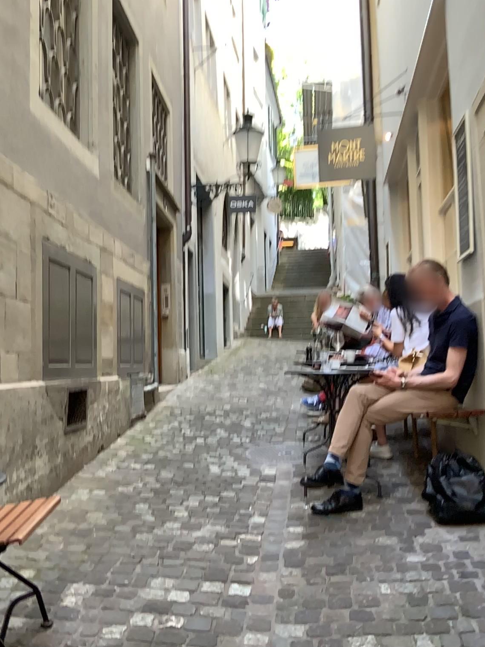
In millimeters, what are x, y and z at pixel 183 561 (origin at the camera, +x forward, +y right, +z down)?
(3121, -272, 1089)

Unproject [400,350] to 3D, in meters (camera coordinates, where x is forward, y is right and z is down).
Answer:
(4.84, 1.11, 0.19)

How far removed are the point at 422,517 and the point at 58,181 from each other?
305 centimetres

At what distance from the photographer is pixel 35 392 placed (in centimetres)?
393

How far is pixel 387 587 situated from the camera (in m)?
2.78

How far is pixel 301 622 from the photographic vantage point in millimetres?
2547

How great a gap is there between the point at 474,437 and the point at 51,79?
3490mm

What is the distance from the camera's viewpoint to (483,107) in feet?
11.1

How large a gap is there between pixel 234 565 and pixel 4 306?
1.74 metres

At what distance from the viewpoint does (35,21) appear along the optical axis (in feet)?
13.5

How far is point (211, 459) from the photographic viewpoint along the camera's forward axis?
16.4 feet

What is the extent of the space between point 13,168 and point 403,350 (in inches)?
111

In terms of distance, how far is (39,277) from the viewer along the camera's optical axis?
4025 mm

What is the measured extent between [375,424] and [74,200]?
8.54 feet

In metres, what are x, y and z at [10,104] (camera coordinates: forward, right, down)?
(3.73, -1.29, -1.21)

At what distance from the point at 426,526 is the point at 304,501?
0.74 metres

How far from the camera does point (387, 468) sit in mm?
4502

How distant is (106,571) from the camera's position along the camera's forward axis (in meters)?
2.99
